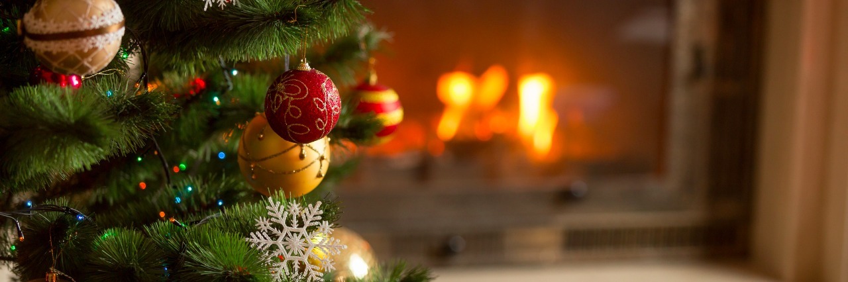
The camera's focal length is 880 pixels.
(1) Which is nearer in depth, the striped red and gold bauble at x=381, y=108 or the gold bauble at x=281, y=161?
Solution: the gold bauble
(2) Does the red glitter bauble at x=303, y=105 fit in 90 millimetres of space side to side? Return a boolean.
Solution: true
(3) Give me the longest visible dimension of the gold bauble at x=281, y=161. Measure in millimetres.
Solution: 80 millimetres
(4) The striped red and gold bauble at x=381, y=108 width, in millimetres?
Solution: 63 millimetres
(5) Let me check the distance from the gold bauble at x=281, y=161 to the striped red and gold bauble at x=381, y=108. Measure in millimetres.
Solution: 196 millimetres
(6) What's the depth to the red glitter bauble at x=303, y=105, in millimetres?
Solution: 708 millimetres
